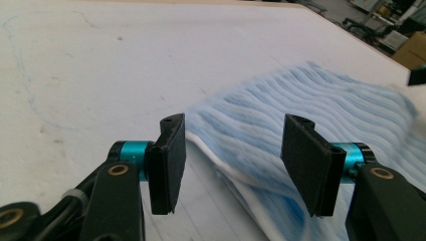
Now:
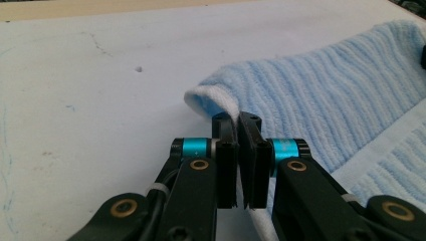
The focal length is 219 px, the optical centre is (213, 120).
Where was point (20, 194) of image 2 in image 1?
[39, 96]
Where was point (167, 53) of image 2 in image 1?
[141, 31]
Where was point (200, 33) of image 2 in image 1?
[167, 21]
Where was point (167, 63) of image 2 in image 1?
[141, 37]
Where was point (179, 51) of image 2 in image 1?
[150, 31]
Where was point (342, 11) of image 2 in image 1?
[282, 18]
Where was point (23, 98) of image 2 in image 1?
[33, 46]
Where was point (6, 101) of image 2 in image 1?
[20, 47]
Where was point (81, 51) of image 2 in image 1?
[74, 23]
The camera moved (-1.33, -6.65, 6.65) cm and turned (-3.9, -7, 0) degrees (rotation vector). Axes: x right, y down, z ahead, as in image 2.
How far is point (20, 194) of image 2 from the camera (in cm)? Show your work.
In image 1: (39, 96)
Lens distortion: small
Without the rotation = (39, 96) rotated by (3.9, 7, 0) degrees = (78, 83)
Parallax in y = 83 - 194 = -111 px
Pixels from centre = 83 - 120 = -37 px
Depth = (focal length * move down - pixels from centre * move ahead) / parallax = (219 * (-6.65) - (-37) * 6.65) / (-111) = (-1456.35 - (-246.05)) / (-111) = -1210.3 / (-111) = 10.9 cm
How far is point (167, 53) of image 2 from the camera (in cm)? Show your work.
In image 1: (141, 31)
Lens distortion: small
Without the rotation = (141, 31) rotated by (3.9, 7, 0) degrees = (168, 16)
Parallax in y = 16 - 53 = -37 px
Pixels from centre = 16 - 120 = -104 px
Depth = (focal length * move down - pixels from centre * move ahead) / parallax = (219 * (-6.65) - (-104) * 6.65) / (-37) = (-1456.35 - (-691.6)) / (-37) = -764.75 / (-37) = 20.7 cm
